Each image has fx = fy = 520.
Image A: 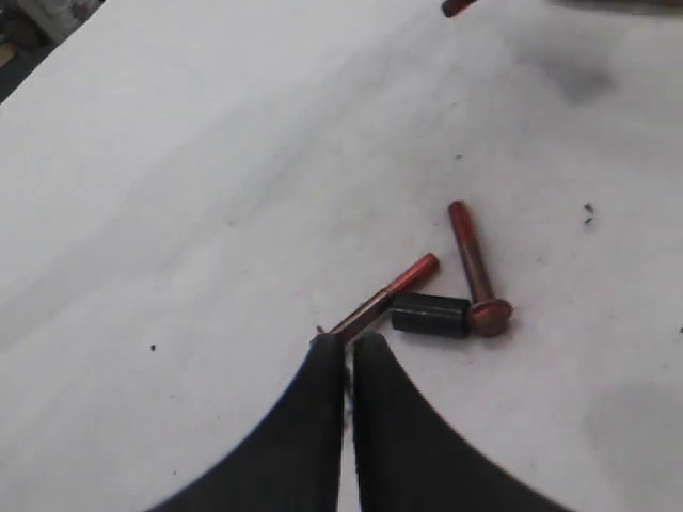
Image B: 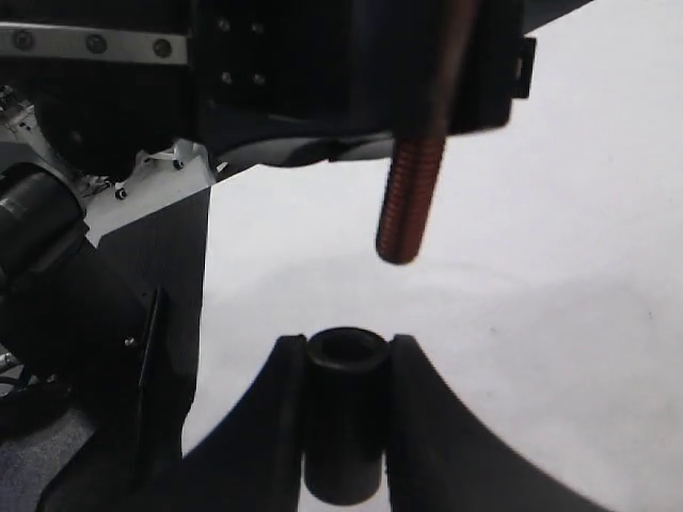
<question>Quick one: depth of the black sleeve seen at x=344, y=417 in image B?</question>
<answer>Around 0.100 metres</answer>
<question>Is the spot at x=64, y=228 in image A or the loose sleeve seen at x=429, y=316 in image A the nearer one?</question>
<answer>The loose sleeve seen at x=429, y=316 in image A</answer>
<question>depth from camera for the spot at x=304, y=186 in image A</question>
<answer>Around 0.319 metres</answer>
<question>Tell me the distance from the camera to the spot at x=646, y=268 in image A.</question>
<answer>Around 0.221 metres</answer>
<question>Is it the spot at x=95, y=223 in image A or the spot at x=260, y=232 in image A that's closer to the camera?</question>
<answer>The spot at x=260, y=232 in image A</answer>
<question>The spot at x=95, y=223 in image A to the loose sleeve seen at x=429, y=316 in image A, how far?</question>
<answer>Around 0.264 metres</answer>
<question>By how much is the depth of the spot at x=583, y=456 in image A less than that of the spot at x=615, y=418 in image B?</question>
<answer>0.047 metres</answer>
